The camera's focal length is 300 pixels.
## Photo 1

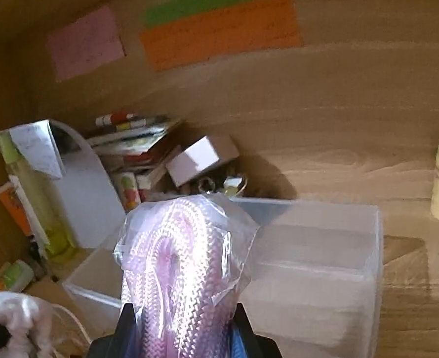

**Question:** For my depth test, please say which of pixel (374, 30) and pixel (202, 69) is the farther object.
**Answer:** pixel (202, 69)

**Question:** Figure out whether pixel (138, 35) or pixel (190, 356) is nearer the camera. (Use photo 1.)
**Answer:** pixel (190, 356)

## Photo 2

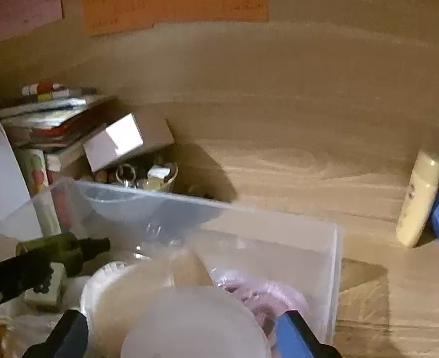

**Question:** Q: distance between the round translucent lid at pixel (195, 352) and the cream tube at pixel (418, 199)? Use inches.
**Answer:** about 10.5 inches

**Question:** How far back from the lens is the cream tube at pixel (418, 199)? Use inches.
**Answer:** about 10.3 inches

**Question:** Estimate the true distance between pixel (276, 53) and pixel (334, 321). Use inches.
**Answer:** about 9.9 inches

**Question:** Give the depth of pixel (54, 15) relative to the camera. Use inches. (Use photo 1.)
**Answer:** about 13.8 inches

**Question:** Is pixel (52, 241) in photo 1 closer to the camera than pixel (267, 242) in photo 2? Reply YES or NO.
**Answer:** NO

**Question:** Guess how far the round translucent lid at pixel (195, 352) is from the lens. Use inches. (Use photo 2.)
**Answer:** about 4.2 inches

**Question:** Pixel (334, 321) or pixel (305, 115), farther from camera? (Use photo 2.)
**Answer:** pixel (305, 115)

